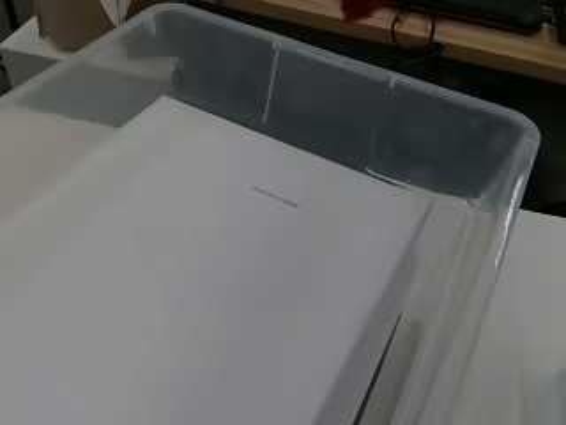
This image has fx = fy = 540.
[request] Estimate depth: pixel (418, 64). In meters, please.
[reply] 1.011 meters
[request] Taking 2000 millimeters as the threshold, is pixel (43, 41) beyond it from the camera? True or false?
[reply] False
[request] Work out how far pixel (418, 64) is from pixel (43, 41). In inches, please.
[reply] 33.5 inches
